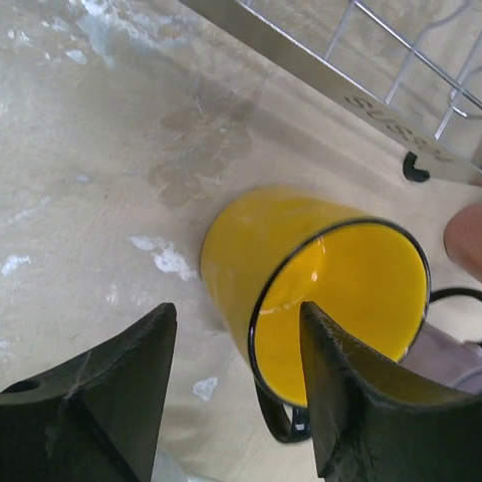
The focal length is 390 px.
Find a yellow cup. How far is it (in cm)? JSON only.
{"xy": [284, 248], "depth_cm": 14.4}
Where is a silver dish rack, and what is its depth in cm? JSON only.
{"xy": [467, 80], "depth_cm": 25.7}
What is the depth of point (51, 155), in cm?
17.6
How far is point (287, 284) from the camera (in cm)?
23.5
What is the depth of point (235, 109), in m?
0.202
